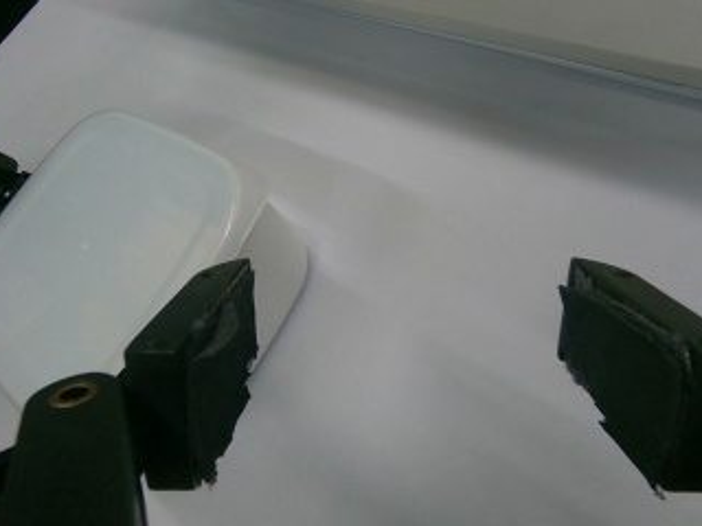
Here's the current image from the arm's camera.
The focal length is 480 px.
I'd like to know which is nearer the camera: the surface at (630, 268) or the surface at (648, 391).
The surface at (648, 391)

How far is the surface at (303, 248) from me, looking through this camera (millimeters)? A rough figure will do.
~225 mm

How far away does the surface at (393, 336) sit from the point where this was shot (millimeters)? A rough figure will do.
~195 mm

Can you tell me whether the surface at (521, 222) or the surface at (692, 439) is closer to the camera?
The surface at (692, 439)

